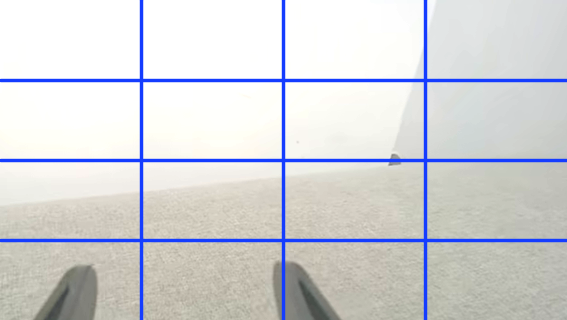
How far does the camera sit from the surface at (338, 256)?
about 10 inches
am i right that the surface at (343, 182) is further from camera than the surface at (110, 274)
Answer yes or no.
yes
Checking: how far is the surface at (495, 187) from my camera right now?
about 15 inches
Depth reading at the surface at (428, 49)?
about 27 inches
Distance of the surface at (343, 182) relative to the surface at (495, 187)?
about 5 inches
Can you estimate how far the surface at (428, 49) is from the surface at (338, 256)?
about 20 inches
